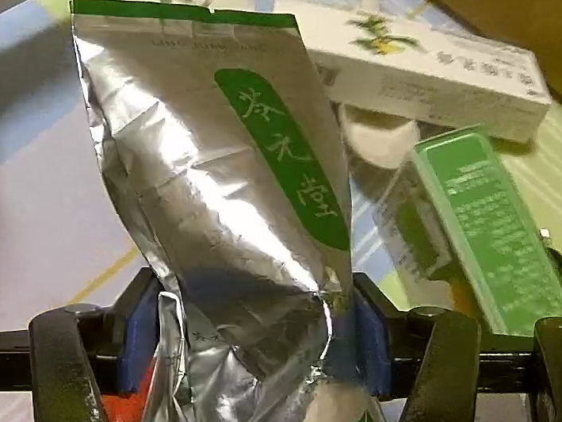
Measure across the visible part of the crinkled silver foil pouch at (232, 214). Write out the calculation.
Real size: about 4.8 cm
Opposite edges: (130, 236), (349, 190)
Size in the image = sqrt((349 - 130)^2 + (236 - 190)^2) = 224 px
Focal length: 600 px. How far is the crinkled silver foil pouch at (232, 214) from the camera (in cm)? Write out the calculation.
Depth = focal length * real size / size in the image = 600 * 4.8 / 224 = 12.9 cm
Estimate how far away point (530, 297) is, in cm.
16.9
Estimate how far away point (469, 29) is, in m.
0.296
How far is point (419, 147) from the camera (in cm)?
19.7
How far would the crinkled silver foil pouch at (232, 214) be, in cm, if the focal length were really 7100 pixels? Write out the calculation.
Depth = focal length * real size / size in the image = 7100 * 4.8 / 224 = 152.1 cm
